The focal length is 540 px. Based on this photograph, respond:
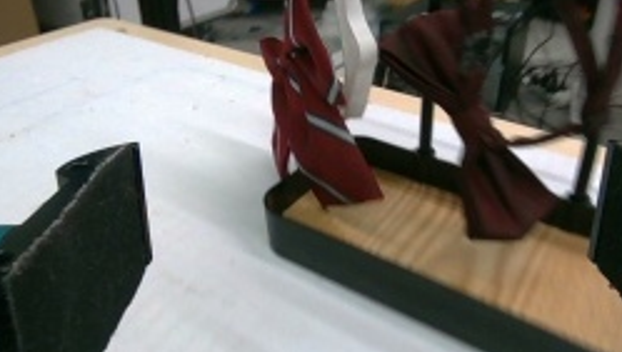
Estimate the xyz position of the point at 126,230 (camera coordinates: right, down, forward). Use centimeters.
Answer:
(-3.1, 0.9, 9.2)

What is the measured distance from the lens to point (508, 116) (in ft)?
5.859

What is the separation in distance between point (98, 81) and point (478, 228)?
0.395 m

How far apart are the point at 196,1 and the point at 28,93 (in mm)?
2129

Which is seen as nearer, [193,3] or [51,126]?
[51,126]

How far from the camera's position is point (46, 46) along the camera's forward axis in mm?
612

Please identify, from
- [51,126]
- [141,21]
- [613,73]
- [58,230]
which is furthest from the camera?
[141,21]

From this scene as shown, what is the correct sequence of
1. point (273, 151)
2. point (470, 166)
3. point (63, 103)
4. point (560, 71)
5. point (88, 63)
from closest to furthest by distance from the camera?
point (470, 166) → point (273, 151) → point (63, 103) → point (88, 63) → point (560, 71)

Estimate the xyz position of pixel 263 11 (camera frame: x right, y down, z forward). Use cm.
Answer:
(-26.1, -90.7, 294.0)

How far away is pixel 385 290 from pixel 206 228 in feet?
0.391

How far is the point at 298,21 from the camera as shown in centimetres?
25.5

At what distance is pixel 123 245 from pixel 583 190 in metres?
0.261

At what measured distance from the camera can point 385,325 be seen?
0.854 ft

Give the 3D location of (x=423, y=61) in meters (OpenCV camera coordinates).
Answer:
(0.056, -0.058, 0.269)

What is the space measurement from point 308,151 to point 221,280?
8.2 centimetres

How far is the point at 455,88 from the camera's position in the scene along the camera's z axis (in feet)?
0.872

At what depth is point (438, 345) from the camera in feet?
0.818

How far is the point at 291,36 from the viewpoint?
0.884 ft

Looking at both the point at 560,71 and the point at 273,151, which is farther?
the point at 560,71

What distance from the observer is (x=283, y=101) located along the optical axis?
321 millimetres

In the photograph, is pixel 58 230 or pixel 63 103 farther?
pixel 63 103

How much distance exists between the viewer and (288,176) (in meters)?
0.317

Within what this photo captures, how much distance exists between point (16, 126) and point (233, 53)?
0.855 feet
